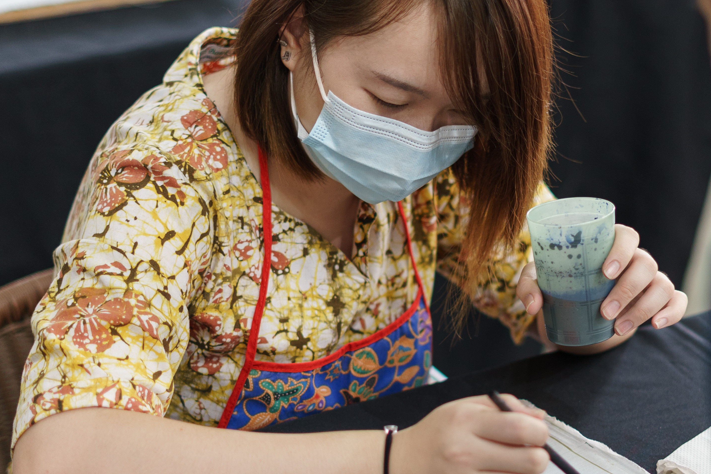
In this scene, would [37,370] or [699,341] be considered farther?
[699,341]

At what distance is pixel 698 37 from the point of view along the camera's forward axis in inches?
89.3

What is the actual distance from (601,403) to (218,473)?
39 centimetres

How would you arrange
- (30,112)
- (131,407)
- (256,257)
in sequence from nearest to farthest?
(131,407), (256,257), (30,112)

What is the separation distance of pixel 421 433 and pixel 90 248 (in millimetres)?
319

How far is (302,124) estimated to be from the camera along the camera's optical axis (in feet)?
3.83

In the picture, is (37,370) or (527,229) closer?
(37,370)

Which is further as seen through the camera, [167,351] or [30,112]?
[30,112]

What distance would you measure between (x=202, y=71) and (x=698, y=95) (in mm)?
1342

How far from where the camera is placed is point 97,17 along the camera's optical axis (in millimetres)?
1920

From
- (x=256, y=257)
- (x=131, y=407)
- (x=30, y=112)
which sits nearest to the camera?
(x=131, y=407)

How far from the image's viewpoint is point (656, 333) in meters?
1.25

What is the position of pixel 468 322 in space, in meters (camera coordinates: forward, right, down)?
(2.07, 0.19, 0.14)

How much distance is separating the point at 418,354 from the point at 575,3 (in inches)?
39.1

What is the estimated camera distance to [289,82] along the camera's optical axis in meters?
1.18

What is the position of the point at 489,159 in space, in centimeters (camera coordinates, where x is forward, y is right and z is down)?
(122, 13, -8)

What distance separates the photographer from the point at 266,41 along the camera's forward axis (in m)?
1.15

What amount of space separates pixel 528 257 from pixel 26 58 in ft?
2.67

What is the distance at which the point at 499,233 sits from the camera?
4.21ft

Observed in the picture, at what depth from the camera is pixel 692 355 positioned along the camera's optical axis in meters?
1.22

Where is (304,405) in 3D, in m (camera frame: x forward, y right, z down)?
(1.25, -0.05, 0.17)

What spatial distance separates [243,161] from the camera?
118 cm

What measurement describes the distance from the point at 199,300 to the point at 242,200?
3.9 inches
